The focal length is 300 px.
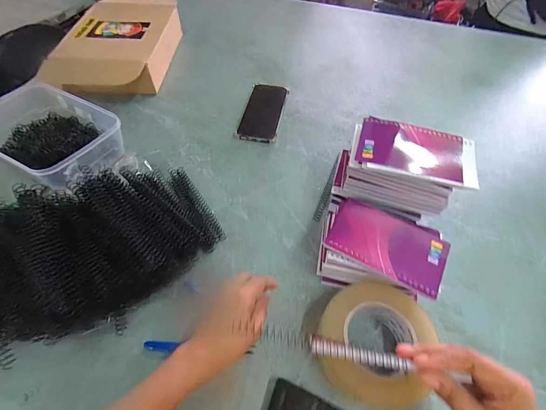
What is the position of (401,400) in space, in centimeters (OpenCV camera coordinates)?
(14.5, 22.1, 34.0)

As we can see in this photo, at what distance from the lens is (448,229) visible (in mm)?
478

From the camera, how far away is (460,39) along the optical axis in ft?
2.662

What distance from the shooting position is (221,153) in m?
0.573

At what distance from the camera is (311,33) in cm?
85.6

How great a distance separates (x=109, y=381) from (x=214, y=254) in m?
0.196

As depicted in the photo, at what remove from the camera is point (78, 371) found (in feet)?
1.180

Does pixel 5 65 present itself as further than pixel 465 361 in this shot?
Yes

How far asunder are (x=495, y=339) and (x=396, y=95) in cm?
51.8

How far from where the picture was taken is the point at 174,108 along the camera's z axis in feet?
2.174

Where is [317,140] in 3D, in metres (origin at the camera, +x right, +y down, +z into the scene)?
(0.089, -0.130, 0.598)

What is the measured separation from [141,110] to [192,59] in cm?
21.3

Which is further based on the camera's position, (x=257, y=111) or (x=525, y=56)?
(x=525, y=56)

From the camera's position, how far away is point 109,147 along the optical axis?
52.3 cm

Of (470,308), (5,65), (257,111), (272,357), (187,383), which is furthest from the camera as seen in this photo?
(5,65)

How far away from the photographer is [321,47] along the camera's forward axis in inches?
32.12

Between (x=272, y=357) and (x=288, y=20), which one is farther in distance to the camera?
(x=288, y=20)

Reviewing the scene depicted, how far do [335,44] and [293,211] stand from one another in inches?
22.86

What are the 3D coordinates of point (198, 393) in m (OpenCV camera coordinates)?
(-0.085, 0.217, 0.344)

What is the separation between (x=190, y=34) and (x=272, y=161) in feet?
1.757

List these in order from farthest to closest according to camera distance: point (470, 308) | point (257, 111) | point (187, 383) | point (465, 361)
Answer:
1. point (257, 111)
2. point (470, 308)
3. point (187, 383)
4. point (465, 361)

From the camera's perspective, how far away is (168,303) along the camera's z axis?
1.329 feet

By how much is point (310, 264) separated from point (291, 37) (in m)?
0.688
